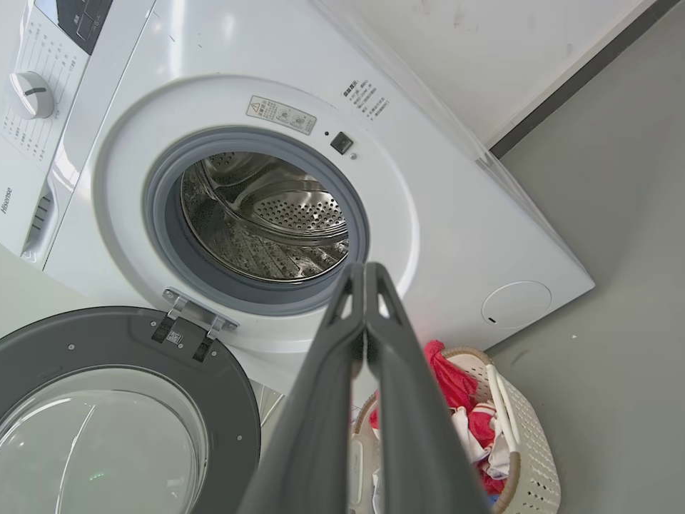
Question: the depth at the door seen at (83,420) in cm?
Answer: 52.7 cm

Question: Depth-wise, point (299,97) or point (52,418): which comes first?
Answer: Point (299,97)

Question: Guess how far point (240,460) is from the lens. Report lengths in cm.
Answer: 62.4 cm

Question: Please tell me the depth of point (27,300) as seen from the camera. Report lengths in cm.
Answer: 114.5 cm

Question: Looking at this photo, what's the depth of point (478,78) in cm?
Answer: 91.0 cm

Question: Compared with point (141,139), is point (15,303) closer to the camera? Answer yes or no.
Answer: No

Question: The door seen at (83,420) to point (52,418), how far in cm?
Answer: 3.9 cm

